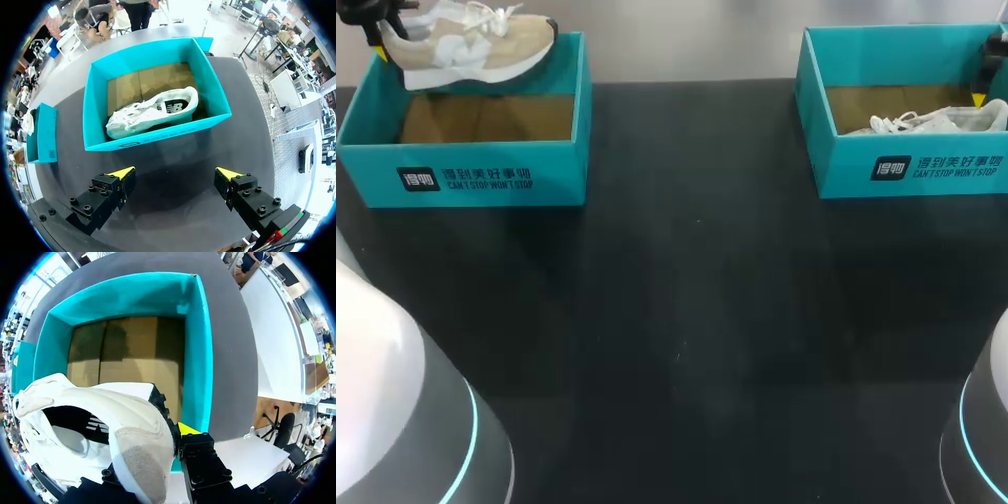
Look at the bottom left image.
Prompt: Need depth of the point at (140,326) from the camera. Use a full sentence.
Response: The camera sees the point at (140,326) at a depth of 248mm.

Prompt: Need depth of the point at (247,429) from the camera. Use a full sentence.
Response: The camera sees the point at (247,429) at a depth of 254mm.

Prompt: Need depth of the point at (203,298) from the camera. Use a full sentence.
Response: The camera sees the point at (203,298) at a depth of 113mm.

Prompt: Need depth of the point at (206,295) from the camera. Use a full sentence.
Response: The camera sees the point at (206,295) at a depth of 255mm.

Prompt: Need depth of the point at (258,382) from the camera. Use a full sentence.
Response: The camera sees the point at (258,382) at a depth of 257mm.

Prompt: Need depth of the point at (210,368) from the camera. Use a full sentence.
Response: The camera sees the point at (210,368) at a depth of 113mm.

